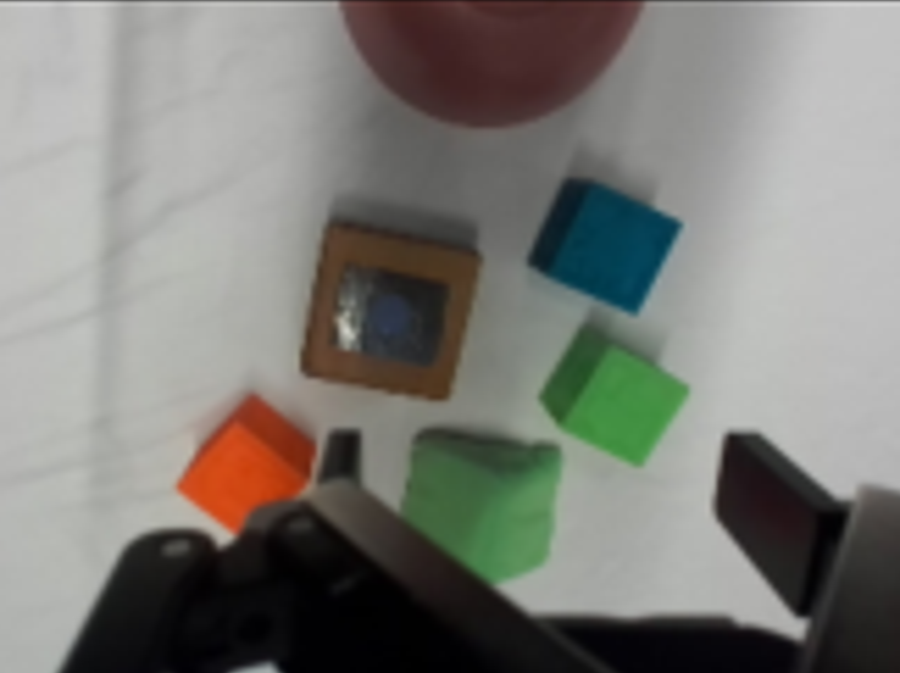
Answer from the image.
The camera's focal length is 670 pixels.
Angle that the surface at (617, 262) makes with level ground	3 deg
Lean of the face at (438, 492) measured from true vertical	60 deg
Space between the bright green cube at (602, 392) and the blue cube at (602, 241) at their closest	1.8 cm
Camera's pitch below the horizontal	76 deg
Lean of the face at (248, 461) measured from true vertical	89 deg
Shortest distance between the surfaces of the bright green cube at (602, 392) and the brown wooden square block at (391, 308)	6.2 cm
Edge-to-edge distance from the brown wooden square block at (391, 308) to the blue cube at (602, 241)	3.2 cm
